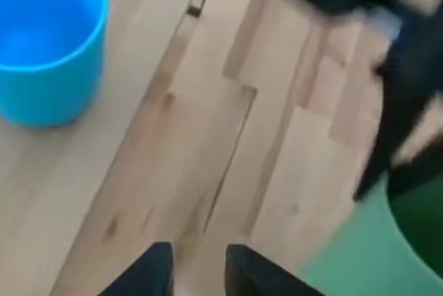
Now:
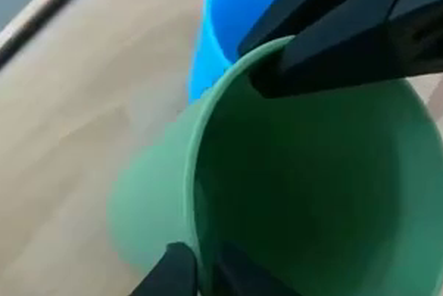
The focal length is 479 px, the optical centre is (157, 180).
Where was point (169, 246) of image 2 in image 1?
on the gripper
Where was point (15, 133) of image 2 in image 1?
out of view
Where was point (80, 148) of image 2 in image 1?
out of view
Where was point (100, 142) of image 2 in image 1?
out of view
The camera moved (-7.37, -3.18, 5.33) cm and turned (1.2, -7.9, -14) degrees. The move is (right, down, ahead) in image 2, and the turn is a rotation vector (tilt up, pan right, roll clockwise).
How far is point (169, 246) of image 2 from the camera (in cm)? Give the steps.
Same point in image 1: it moves with the camera, so can't triangulate
Estimated depth ≈ 10.3 cm
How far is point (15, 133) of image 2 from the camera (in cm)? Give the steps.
Same point in image 1: out of view, so can't triangulate
Estimated depth ≈ 28.5 cm
